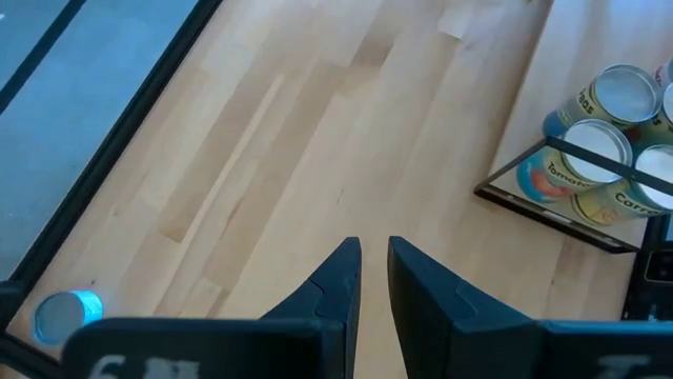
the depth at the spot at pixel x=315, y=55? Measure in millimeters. 533
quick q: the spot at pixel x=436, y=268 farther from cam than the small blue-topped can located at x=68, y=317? No.
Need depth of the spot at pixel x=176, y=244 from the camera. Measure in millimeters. 461
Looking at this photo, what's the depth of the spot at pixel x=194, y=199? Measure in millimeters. 477
